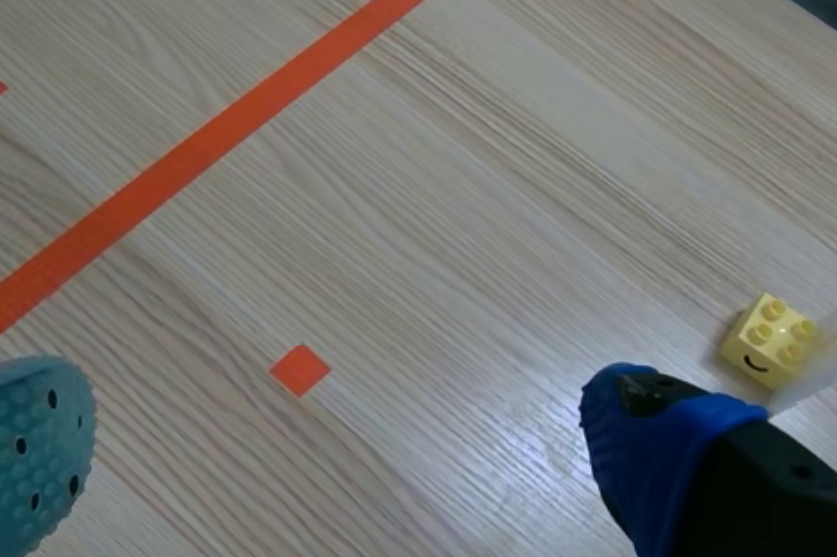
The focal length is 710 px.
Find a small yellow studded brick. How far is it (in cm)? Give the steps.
Location: (769, 342)
Opposite edges: (750, 374), (792, 310)
Apparent size = √((792 - 750)² + (374 - 310)²) = 77 px
Real size ≈ 3.8 cm
Depth = focal length × real size / apparent size = 710 × 3.8 / 77 = 35.0 cm
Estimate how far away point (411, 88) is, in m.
0.385
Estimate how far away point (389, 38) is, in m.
0.396
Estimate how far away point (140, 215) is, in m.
0.334
